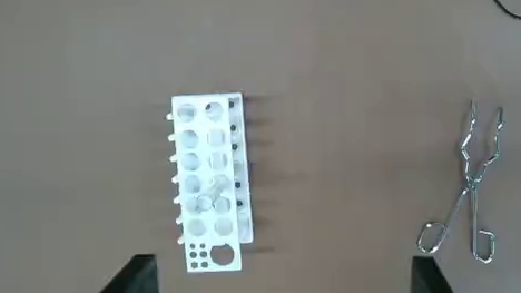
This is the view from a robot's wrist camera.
[request] Distance from the jaw tips to the tube rack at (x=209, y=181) along the approach axis in inches?
[reply] 14.5 inches.
[request] Say whether the tube rack is left of the gripper. (yes/no)
[reply] Yes
